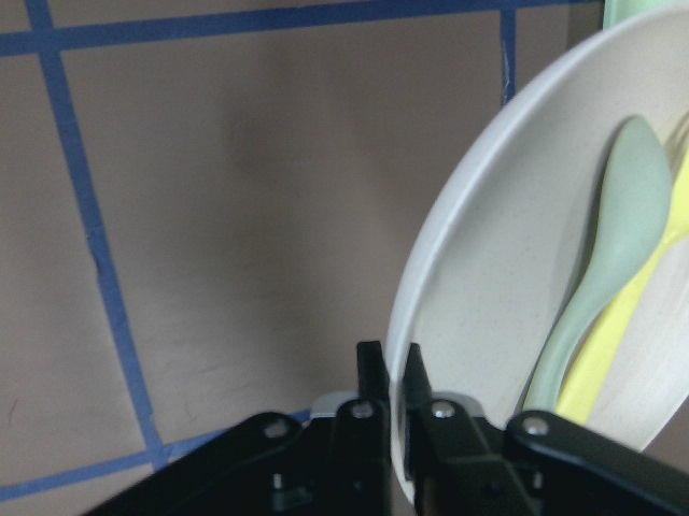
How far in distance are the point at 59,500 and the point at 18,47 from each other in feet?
0.875

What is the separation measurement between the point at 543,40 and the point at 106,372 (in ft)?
1.074

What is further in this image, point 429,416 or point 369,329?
point 369,329

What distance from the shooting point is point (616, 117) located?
0.554ft

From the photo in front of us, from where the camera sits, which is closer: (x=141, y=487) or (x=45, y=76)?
(x=141, y=487)

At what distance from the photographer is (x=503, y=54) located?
11.71 inches

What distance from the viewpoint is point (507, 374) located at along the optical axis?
0.653 ft

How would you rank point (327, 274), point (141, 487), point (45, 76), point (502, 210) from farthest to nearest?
point (327, 274)
point (45, 76)
point (502, 210)
point (141, 487)

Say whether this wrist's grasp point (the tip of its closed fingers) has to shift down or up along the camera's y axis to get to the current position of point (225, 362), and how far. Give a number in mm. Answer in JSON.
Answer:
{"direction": "down", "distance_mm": 28}

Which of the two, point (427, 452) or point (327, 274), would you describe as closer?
point (427, 452)

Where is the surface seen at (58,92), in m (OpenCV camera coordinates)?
(-0.146, -0.081, 0.249)

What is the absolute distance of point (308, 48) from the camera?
0.888 ft

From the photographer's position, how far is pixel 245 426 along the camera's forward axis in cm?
10.8

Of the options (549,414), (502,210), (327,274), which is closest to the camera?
(549,414)

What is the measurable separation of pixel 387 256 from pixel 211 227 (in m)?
0.108

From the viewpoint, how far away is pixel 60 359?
0.289 metres

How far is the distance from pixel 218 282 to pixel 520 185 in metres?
0.195

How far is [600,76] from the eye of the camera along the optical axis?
0.152m

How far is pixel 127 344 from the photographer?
0.971 feet

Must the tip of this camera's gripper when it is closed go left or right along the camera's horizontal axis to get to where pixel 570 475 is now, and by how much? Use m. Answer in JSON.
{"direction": "right", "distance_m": 0.031}

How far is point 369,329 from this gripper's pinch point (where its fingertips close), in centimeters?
17.3

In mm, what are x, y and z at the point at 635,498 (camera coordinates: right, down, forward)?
(49, 42, 87)

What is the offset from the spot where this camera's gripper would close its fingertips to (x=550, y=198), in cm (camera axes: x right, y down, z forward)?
(5.6, -5.9, 1.3)

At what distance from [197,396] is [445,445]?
0.248 m

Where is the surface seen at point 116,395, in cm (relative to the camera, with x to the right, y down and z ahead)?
(-14.3, 8.4, 30.4)

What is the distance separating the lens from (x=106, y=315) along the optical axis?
288 mm

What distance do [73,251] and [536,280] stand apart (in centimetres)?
23.6
